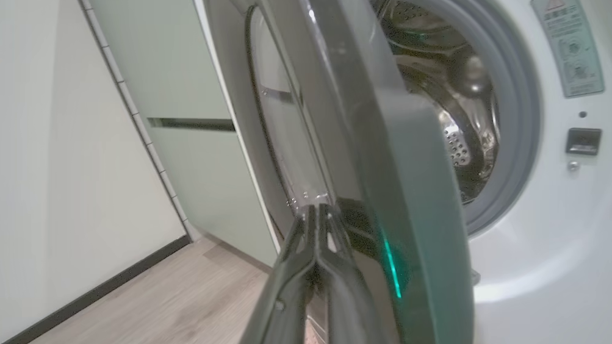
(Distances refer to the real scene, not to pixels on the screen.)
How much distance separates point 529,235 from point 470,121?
0.436ft

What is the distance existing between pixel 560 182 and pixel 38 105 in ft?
4.03

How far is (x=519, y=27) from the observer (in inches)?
9.39

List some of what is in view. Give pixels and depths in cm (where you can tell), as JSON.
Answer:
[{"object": "washing machine", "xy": [565, 239], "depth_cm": 26.4}, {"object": "door", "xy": [315, 68]}]

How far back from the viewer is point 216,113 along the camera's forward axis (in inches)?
25.24

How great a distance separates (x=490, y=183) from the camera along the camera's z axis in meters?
0.30

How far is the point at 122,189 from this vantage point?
3.504 ft

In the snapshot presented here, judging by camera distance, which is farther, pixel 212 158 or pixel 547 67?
pixel 212 158

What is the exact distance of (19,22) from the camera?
2.824 feet

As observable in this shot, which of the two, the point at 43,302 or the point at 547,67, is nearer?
the point at 547,67

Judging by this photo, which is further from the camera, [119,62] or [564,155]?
[119,62]

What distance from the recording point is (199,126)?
72.9cm

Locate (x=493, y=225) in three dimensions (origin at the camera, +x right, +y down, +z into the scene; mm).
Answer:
(208, 59, 321)

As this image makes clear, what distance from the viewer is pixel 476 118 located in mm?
289

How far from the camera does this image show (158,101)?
2.709ft

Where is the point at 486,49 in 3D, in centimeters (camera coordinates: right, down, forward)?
(15.7, -10.6, 25.8)

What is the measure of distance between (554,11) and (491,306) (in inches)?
12.35

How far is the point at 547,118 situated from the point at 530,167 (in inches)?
1.90
